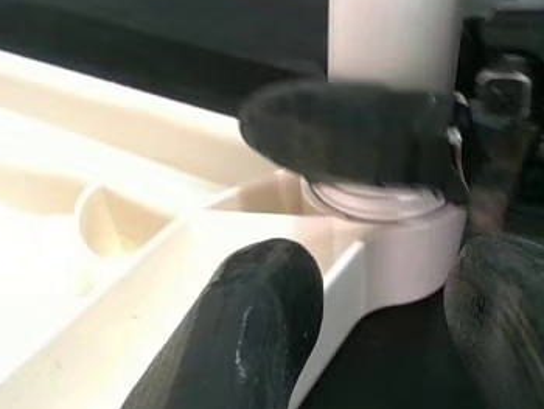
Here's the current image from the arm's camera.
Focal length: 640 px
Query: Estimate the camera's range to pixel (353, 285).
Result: Looks like 7.0 in.
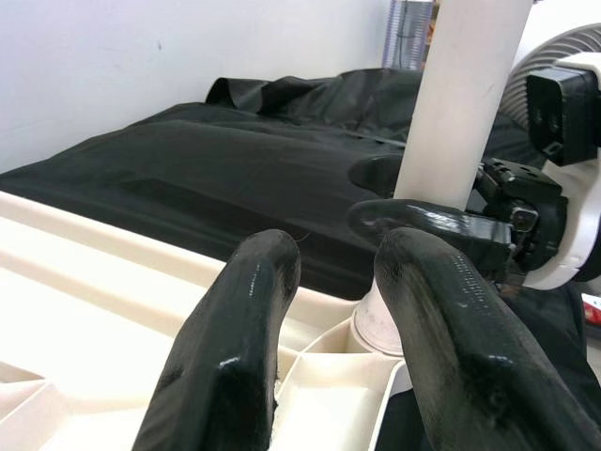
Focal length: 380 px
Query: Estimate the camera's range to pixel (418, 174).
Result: Looks like 7.0 in.
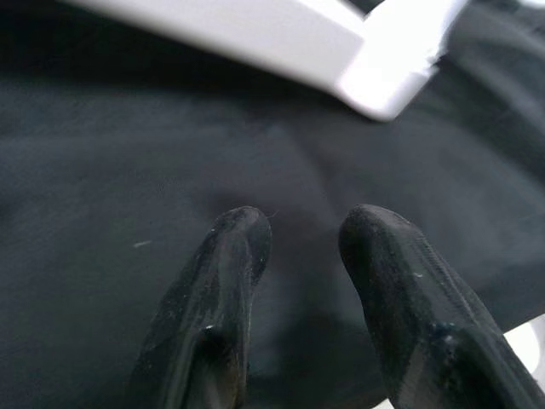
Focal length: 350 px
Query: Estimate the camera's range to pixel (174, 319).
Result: Looks like 2.4 in.
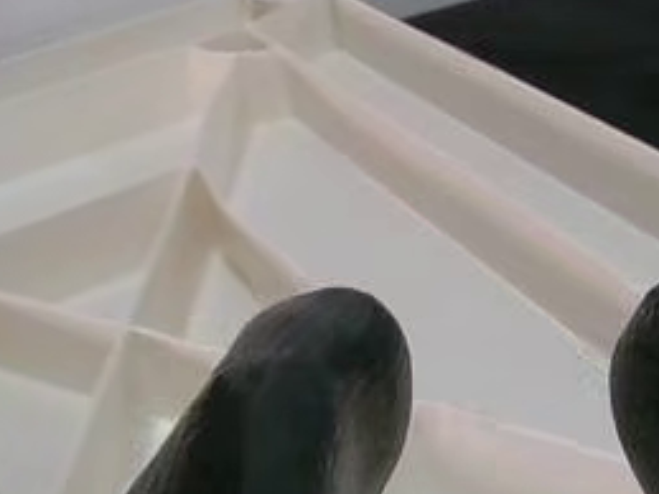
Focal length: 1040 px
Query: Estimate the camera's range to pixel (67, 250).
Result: Looks like 13.5 in.
